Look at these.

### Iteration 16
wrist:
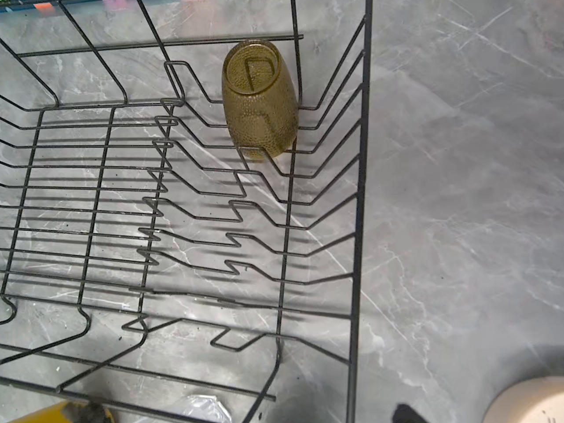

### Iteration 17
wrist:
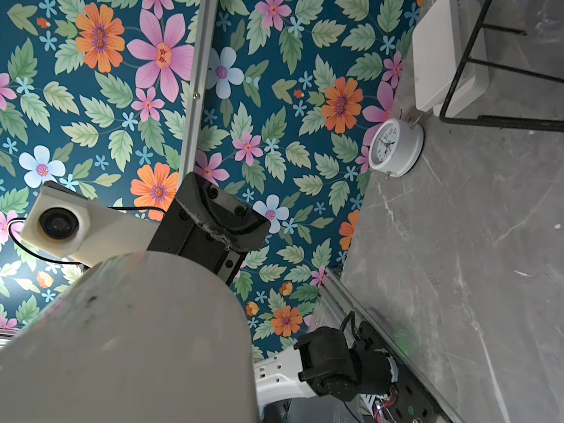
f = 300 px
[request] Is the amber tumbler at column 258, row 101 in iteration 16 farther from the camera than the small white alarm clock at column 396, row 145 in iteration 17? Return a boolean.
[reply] false
